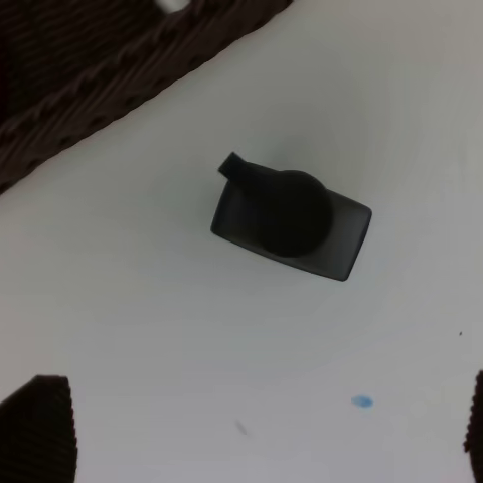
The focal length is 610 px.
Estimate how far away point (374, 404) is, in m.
0.34
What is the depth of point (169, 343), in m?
0.34
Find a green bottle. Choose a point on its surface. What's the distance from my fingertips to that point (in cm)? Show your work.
Where the fingertips would meet: pixel (268, 394), depth ≈ 12.4 cm
Green bottle: pixel (289, 213), depth ≈ 20.4 cm
Forward = object depth - fingertip depth = 20.4 - 12.4 = 8.0 cm
Right of the fingertips ≈ 0.9 cm
Down from the fingertips ≈ -4.1 cm
Distance = sqrt(forward^2 + right^2 + down^2) = sqrt(8.0^2 + 0.9^2 + (-4.1)^2) = 9.0 cm
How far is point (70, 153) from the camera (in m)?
0.34
